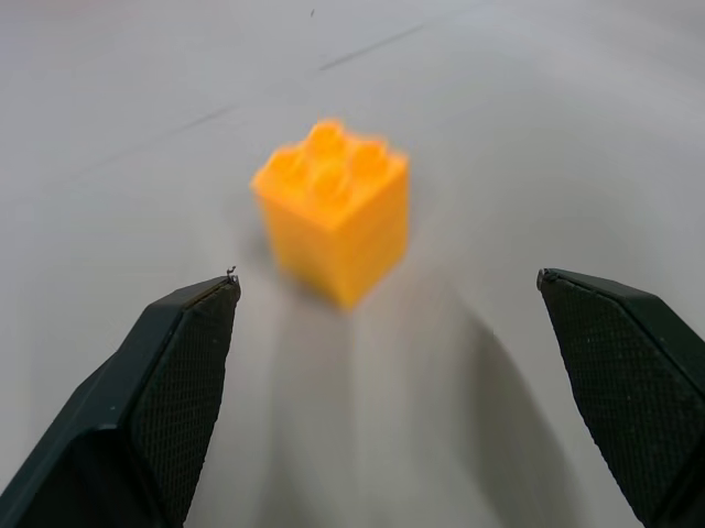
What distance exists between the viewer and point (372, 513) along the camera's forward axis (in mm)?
98

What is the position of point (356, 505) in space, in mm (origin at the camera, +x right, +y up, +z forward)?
(1, -56, 100)

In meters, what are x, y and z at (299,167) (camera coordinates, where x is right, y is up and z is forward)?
(-0.014, 0.026, 0.115)

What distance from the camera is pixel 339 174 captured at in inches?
4.42

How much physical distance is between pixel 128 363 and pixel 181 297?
2.0 cm

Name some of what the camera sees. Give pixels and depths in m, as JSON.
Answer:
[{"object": "yellow-orange cube", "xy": [333, 210], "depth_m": 0.109}]

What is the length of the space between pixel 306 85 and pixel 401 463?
0.602 ft

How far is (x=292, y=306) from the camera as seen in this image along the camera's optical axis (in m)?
0.135

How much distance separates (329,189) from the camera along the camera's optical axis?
11.0cm

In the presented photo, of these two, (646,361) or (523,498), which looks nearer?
(646,361)

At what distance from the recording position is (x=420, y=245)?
0.471 feet

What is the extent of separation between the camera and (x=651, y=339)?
65mm

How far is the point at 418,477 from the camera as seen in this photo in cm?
10.3

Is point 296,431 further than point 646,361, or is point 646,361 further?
point 296,431

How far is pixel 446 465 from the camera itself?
0.341 ft

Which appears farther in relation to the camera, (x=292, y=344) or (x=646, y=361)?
(x=292, y=344)
